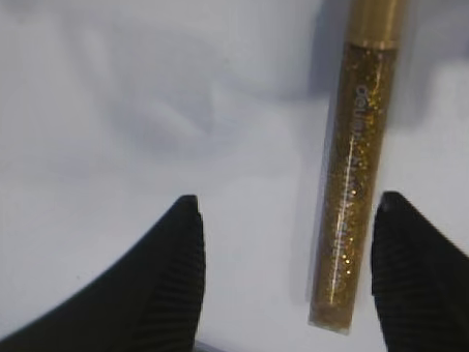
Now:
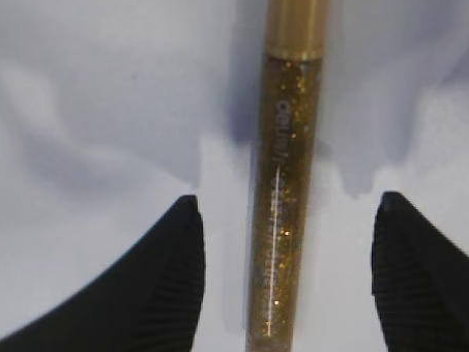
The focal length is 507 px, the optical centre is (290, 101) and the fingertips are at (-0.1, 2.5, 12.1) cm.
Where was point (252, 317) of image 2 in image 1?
[318, 286]
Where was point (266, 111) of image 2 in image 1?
[345, 93]
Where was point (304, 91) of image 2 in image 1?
[381, 77]
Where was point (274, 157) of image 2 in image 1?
[350, 136]
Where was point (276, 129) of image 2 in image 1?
[354, 111]
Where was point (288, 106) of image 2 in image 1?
[366, 90]
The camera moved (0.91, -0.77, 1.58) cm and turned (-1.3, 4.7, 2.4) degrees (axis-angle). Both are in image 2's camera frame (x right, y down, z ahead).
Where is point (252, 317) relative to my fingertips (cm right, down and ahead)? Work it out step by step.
In image 1: (318, 286)
Lens distortion: small
Corrected for the turn = (318, 286) rotated by (1.3, -4.7, -2.4) degrees = (284, 272)
Parallax in y = 272 − 317 = -45 px
Pixels from centre = 272 − 101 = 171 px
Depth = (focal length × move down − pixels from centre × move ahead) ÷ parallax = (507 × (-0.77) − 171 × 1.58) ÷ (-45) = (-390.39 − 270.18) ÷ (-45) = -660.57 ÷ (-45) = 14.7 cm
Right of the camera = (x − centre x) × depth ÷ focal length = (252 − 290) × 14.7 ÷ 507 = -1.1 cm
Down from the camera = (y − centre y) × depth ÷ focal length = (317 − 101) × 14.7 ÷ 507 = 6.3 cm
From the fingertips = (right, down, depth) − fingertips = (-1.1, 6.3, 14.7) − (-0.1, 2.5, 12.1) = (-1.0, 3.8, 2.6) cm
Is that point where the fingertips would close? no
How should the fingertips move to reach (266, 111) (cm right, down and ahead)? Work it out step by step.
In image 1: (345, 93)
Lens distortion: small
Corrected for the turn = (345, 93) rotated by (1.3, -4.7, -2.4) degrees = (303, 80)
Parallax in x = 303 − 266 = 37 px
Pixels from centre = 303 − 290 = 13 px
Depth = (focal length × move right − pixels from centre × move ahead) ÷ parallax = (507 × 0.91 − 13 × 1.58) ÷ 37 = (461.37 − 20.54) ÷ 37 = 440.83 ÷ 37 = 11.9 cm
Right of the camera = (x − centre x) × depth ÷ focal length = (266 − 290) × 11.9 ÷ 507 = -0.6 cm
Down from the camera = (y − centre y) × depth ÷ focal length = (111 − 101) × 11.9 ÷ 507 = 0.2 cm
From the fingertips = (right, down, depth) − fingertips = (-0.6, 0.2, 11.9) − (-0.1, 2.5, 12.1) = (-0.5, -2.3, -0.2) cm
Is that point where the fingertips would close? no
